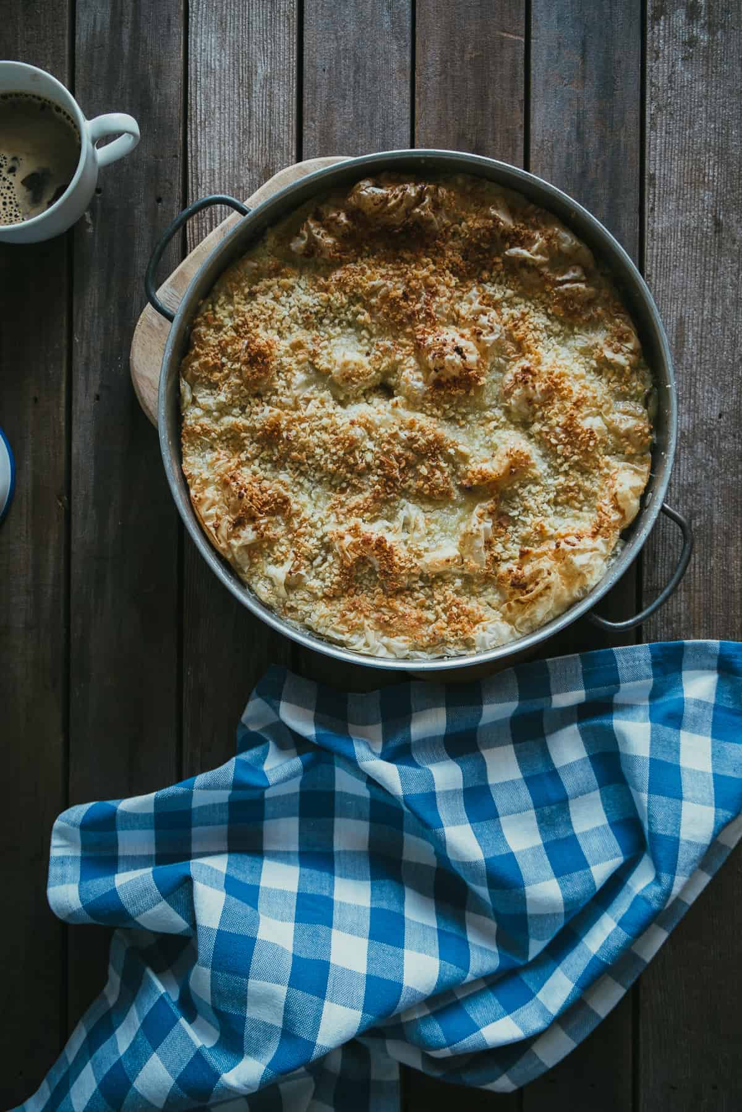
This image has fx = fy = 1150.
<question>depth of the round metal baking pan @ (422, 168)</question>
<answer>Depth: 64.5 centimeters.</answer>
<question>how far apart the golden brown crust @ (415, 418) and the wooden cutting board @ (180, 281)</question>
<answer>I'd say 16.6 centimeters.</answer>
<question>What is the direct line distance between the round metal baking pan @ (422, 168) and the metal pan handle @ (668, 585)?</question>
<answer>The distance is about 27.8 centimeters.</answer>
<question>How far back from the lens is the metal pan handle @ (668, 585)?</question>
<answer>About 67.6 centimeters.</answer>
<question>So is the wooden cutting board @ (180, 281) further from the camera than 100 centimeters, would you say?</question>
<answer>no</answer>
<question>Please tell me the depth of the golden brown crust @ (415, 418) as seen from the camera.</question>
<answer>Roughly 63.6 centimeters.</answer>
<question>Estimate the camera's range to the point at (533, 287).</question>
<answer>About 64.4 centimeters.</answer>
